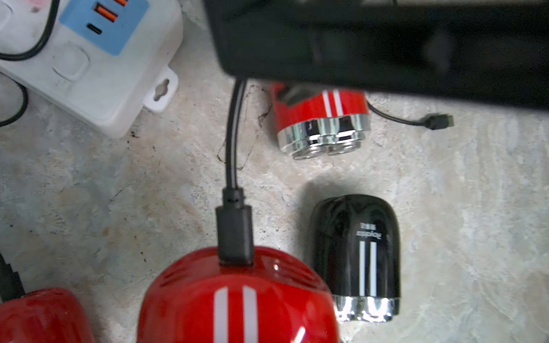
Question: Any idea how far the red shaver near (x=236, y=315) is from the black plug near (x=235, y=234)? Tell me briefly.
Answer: Roughly 2.2cm.

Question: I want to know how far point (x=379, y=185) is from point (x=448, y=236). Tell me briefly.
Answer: I get 6.3cm.

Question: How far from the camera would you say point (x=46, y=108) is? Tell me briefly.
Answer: Around 14.9cm.

